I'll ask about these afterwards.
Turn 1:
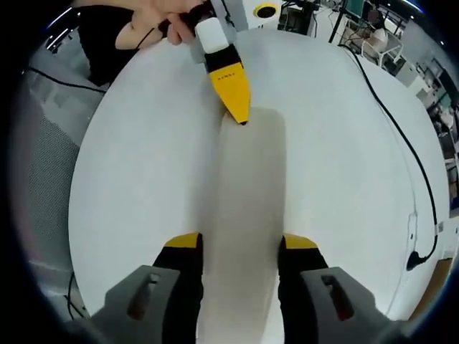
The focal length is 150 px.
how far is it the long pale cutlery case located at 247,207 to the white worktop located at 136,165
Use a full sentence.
The Euclidean distance from the long pale cutlery case located at 247,207 to the white worktop located at 136,165 measures 134 mm.
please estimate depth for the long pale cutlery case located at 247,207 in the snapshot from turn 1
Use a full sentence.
Relative to the camera, the long pale cutlery case located at 247,207 in the snapshot from turn 1 sits at a depth of 102 mm.
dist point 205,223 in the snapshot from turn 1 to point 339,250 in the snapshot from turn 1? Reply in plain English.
Straight-line distance, point 205,223 in the snapshot from turn 1 to point 339,250 in the snapshot from turn 1: 140 mm.
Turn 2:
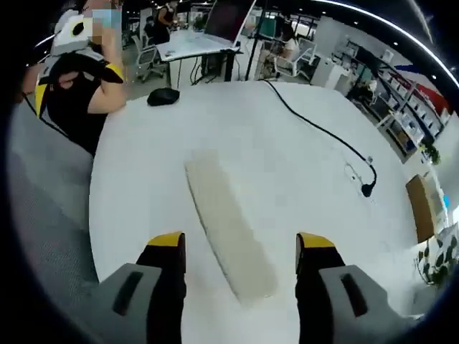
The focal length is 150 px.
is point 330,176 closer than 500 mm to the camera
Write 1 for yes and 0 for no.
1
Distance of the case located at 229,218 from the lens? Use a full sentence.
The camera is separated from the case located at 229,218 by 221 mm.
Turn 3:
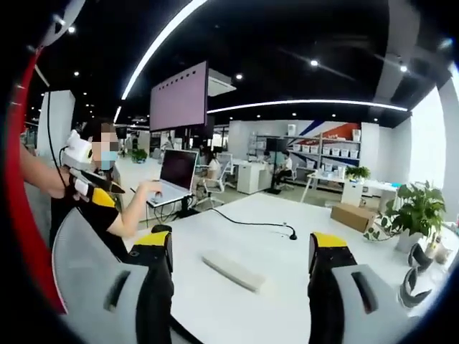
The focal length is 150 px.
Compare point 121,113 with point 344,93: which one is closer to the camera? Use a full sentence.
Between point 121,113 and point 344,93, the one more in the foreground is point 344,93.
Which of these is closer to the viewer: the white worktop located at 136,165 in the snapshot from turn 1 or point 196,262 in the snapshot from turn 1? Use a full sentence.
The white worktop located at 136,165 in the snapshot from turn 1 and point 196,262 in the snapshot from turn 1 differ in depth, and the closer of them is point 196,262 in the snapshot from turn 1.
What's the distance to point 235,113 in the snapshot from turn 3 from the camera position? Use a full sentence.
The distance between the lens and point 235,113 in the snapshot from turn 3 is 6466 mm.
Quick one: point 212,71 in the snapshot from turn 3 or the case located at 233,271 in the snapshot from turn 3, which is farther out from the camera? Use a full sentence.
Between the case located at 233,271 in the snapshot from turn 3 and point 212,71 in the snapshot from turn 3, the object deeper in the scene is point 212,71 in the snapshot from turn 3.
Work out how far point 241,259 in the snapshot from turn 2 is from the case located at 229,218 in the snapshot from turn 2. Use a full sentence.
The case located at 229,218 in the snapshot from turn 2 lies at a distance from point 241,259 in the snapshot from turn 2 of about 65 mm.
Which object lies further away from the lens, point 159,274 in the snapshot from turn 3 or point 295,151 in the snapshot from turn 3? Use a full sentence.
Between point 159,274 in the snapshot from turn 3 and point 295,151 in the snapshot from turn 3, the greater distance from the camera belongs to point 295,151 in the snapshot from turn 3.
